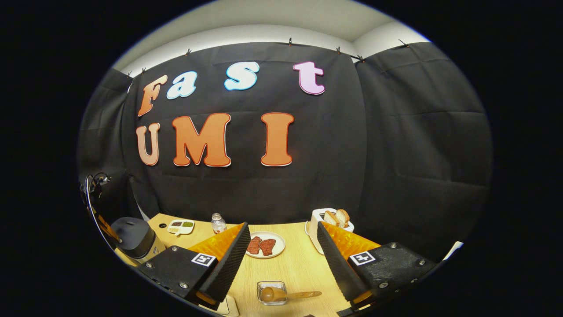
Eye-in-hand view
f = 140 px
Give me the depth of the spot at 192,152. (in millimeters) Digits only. 612
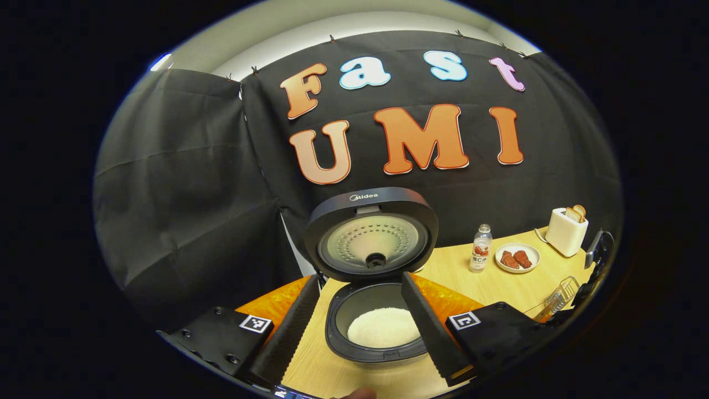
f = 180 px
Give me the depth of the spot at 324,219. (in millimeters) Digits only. 248
